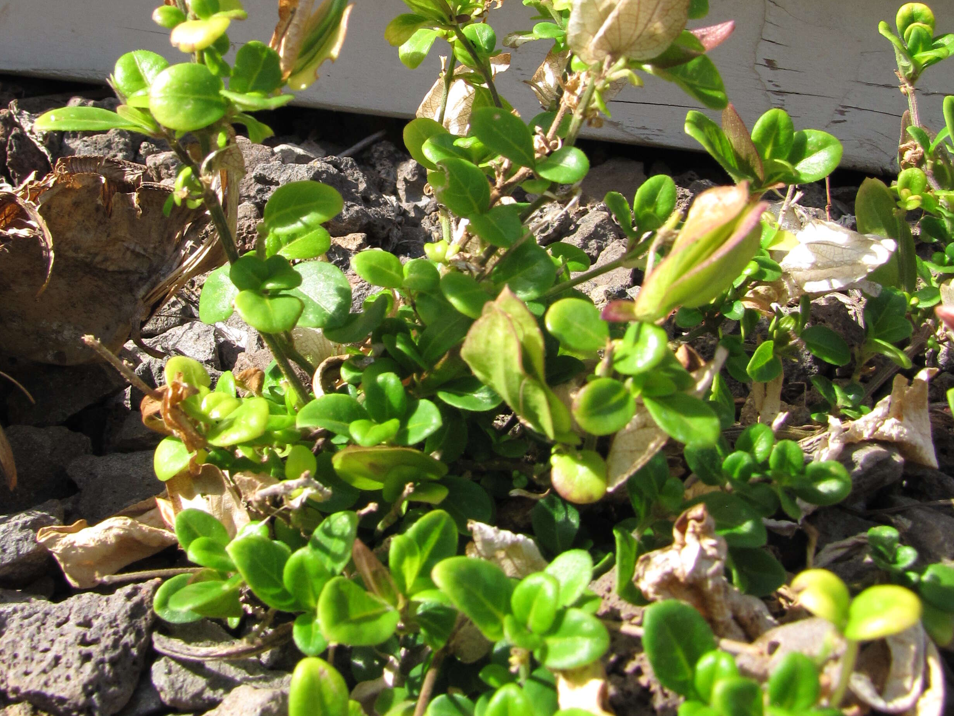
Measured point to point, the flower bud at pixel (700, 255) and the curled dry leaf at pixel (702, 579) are 6.7 cm apart.
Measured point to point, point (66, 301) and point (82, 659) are 11.9 cm apart.
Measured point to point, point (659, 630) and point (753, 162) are 11.7 cm apart.
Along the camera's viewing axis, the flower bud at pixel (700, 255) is 24.8 cm out.
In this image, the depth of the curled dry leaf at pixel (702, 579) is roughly 26.1 cm.
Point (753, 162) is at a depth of 30.7 cm.
